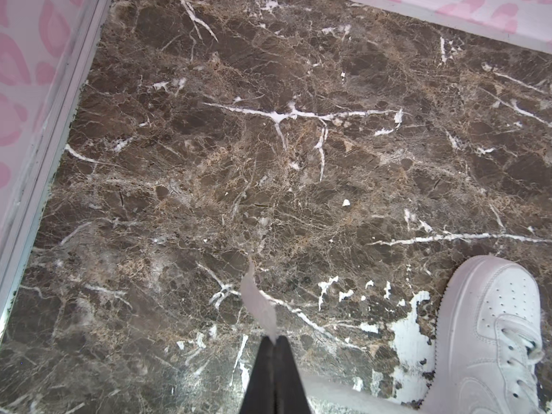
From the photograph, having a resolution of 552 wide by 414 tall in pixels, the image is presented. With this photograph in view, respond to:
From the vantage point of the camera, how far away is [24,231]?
0.290 m

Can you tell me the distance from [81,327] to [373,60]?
1.653ft

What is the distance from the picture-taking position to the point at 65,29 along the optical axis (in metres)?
0.360

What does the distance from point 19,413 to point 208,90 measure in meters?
0.417

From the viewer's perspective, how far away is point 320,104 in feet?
1.130

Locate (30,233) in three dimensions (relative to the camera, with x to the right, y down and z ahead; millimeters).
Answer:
(-297, 30, 288)

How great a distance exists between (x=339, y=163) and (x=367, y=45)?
0.586 feet

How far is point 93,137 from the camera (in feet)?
1.018

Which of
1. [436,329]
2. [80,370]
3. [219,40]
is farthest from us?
[219,40]

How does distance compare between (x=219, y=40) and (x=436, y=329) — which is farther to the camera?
(x=219, y=40)

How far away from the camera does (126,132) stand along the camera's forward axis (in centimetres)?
31.5

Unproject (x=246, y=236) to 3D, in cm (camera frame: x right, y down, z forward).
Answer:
(-3.8, 3.6, 30.9)

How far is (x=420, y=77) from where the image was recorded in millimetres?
365

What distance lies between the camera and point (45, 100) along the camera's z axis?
0.349 meters

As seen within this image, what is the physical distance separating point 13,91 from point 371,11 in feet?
1.662

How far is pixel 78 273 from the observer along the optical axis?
0.286 metres

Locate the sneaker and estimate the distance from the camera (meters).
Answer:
(491, 332), 0.270 meters

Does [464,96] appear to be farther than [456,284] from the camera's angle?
Yes
